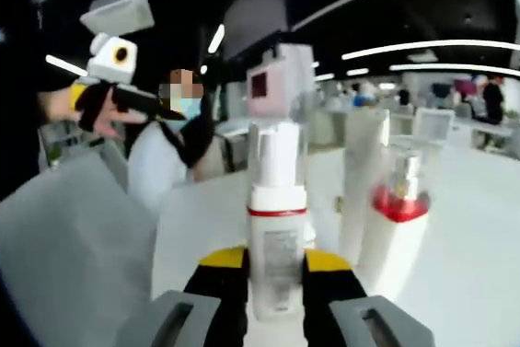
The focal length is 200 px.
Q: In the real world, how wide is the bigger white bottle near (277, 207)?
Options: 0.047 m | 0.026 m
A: 0.026 m
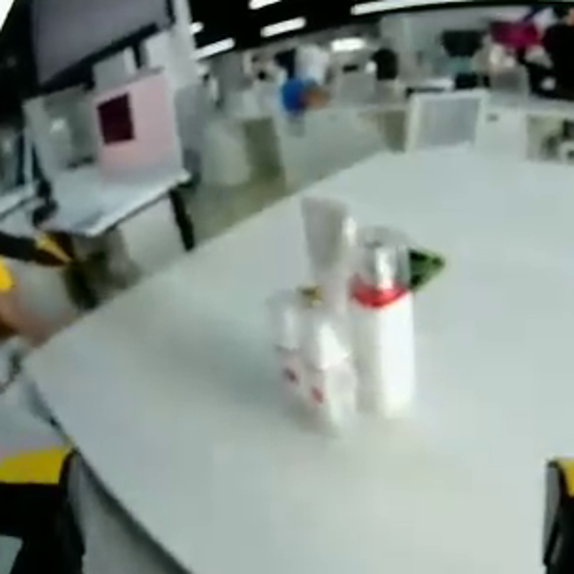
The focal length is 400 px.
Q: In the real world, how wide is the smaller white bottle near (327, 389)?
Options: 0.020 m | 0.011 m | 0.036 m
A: 0.036 m
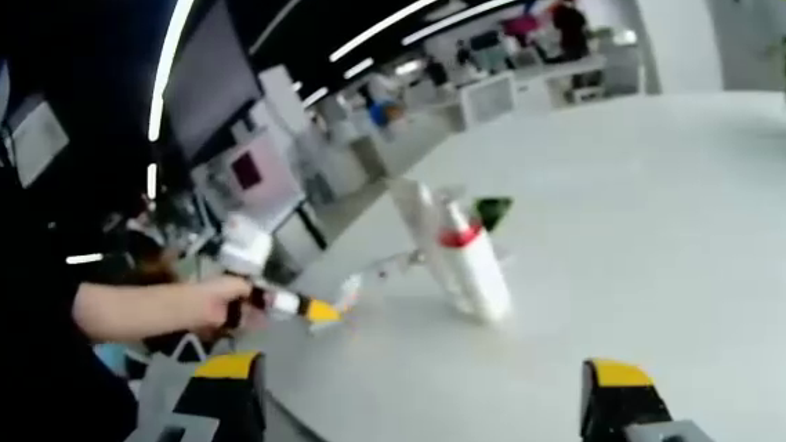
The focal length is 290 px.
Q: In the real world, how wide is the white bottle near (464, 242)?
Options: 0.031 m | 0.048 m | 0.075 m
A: 0.048 m
